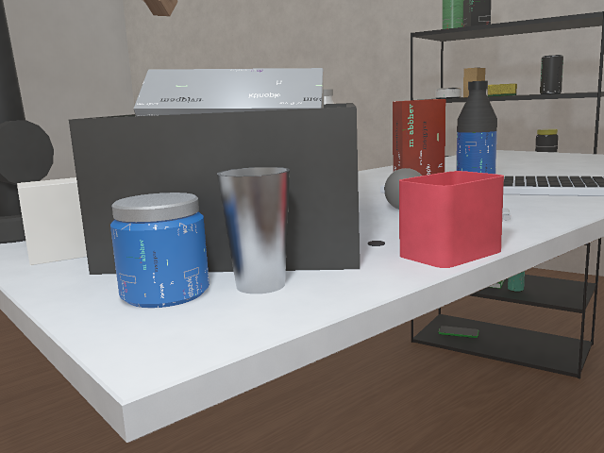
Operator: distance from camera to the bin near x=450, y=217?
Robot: Roughly 0.6 m
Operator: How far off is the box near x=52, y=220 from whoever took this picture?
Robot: Roughly 0.7 m
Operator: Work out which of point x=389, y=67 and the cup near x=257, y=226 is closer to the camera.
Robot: The cup near x=257, y=226
